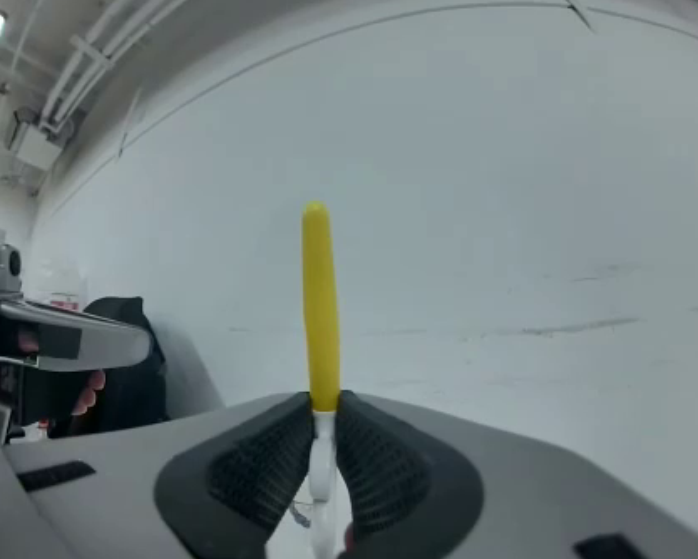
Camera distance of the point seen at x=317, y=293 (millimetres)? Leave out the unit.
97

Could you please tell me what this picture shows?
It shows a gripper holding a slender yellow and white object upright in front of a scuffed white wall.

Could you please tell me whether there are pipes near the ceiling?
Yes, there are white pipes near the ceiling.

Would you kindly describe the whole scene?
The view looks past a grey gripper with dark, textured fingertips that are pinching a slim item with a yellow upper part and a white lower part. Behind it is a large pale wall with some scuff marks, and white pipes run near the ceiling at the upper left. On the left, part of a hand is visible near a grey and black device, with a black item behind it.

